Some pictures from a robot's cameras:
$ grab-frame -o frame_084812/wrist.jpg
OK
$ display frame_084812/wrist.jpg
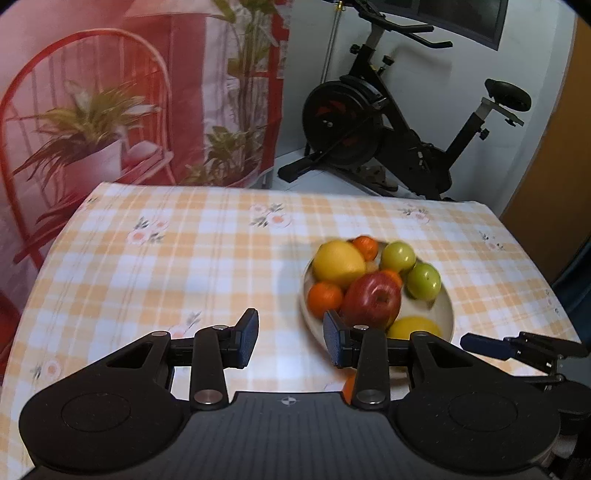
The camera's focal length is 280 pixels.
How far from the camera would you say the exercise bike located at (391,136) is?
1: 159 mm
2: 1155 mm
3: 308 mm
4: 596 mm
2
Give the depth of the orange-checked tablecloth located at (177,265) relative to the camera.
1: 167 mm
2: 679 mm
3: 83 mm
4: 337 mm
4
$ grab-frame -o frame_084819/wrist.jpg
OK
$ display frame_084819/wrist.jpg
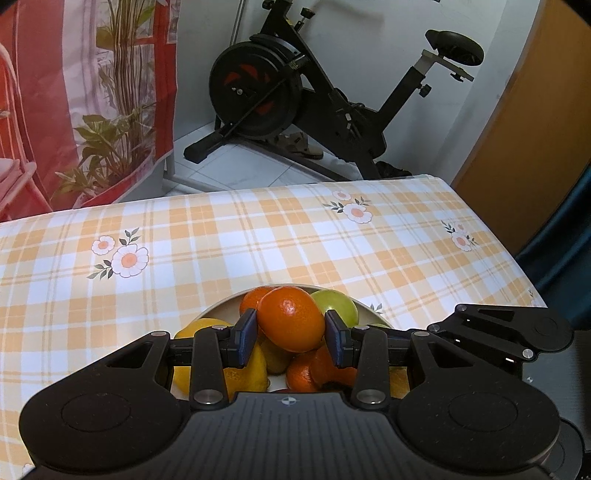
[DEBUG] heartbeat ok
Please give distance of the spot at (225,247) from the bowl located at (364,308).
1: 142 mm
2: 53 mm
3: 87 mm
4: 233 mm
1
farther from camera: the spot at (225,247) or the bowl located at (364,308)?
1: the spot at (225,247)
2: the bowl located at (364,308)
1
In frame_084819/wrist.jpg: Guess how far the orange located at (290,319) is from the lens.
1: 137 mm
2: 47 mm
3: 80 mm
1
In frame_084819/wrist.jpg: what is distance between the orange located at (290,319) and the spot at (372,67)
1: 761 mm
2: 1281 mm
2
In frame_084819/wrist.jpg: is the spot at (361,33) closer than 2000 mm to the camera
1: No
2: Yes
2
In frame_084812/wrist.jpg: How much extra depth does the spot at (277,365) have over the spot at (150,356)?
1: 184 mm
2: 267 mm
1
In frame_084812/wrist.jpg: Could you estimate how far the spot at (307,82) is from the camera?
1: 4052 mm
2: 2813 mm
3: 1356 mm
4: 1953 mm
3
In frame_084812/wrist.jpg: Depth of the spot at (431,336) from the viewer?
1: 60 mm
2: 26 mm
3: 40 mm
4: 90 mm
4
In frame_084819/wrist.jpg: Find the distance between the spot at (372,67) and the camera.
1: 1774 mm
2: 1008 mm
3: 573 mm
2
